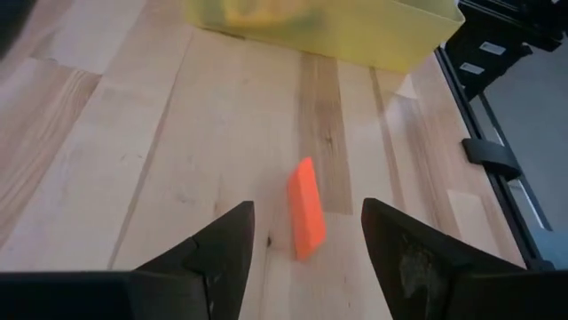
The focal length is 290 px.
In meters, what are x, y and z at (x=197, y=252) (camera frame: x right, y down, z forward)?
(-0.020, 0.020, 0.066)

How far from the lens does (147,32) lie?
0.744 feet

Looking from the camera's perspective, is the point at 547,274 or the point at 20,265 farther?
the point at 20,265

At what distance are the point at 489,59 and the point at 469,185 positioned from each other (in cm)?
37.6

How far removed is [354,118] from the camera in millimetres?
245

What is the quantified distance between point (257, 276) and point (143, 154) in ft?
0.32

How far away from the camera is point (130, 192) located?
6.17 inches

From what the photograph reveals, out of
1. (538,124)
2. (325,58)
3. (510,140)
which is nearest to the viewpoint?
(325,58)

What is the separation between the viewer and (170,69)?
8.40 inches

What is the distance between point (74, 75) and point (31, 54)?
0.03 metres

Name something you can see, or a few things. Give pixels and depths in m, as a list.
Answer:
- yellow bin [356, 32]: 0.257 m
- eraser [305, 209]: 0.172 m

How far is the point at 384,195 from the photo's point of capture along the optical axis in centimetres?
21.0

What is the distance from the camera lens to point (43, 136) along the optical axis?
159mm

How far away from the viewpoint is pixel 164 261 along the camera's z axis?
2.41 inches

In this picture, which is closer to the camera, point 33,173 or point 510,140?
point 33,173

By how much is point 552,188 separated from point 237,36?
208.6 centimetres

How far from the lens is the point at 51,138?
6.28 inches

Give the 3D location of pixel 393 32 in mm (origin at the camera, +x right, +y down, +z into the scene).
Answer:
(97, -118, 258)
